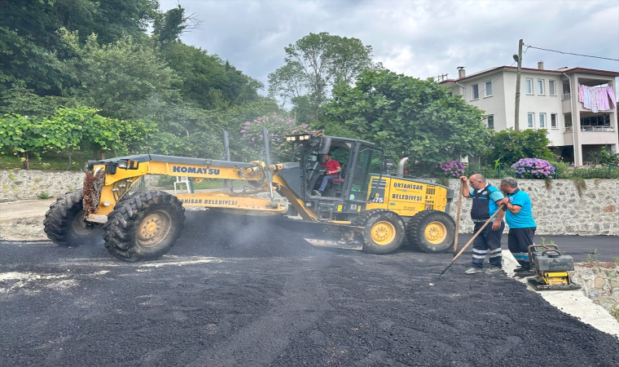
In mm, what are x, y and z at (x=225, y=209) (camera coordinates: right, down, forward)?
(-1510, 460, 7934)

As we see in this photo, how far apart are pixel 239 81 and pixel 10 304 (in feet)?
124

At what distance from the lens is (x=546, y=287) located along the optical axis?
5727 mm

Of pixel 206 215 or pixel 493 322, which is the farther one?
pixel 206 215

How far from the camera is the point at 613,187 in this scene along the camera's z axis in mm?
15156

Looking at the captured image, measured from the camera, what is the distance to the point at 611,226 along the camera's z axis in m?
15.1

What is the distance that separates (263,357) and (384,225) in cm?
535

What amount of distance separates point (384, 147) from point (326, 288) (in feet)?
26.2

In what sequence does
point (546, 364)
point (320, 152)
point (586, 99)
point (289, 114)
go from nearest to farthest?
point (546, 364)
point (320, 152)
point (289, 114)
point (586, 99)

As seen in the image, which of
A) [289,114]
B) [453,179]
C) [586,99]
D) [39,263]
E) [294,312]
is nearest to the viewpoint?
[294,312]

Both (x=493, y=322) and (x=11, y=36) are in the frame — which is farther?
(x=11, y=36)

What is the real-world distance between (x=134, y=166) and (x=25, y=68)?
52.5ft

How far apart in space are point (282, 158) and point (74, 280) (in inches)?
290

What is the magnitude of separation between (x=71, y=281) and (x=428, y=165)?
37.7 feet

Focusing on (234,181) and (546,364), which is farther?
(234,181)

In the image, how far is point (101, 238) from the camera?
294 inches

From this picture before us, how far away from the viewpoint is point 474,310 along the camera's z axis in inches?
195

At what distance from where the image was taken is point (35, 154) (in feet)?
36.1

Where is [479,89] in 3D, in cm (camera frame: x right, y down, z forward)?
(1226, -679, 3198)

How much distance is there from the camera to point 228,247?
7660mm

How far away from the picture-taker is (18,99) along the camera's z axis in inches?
576

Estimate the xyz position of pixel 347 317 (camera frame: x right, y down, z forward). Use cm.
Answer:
(39, 137, 453)

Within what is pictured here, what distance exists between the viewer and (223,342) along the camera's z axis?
3.86 meters
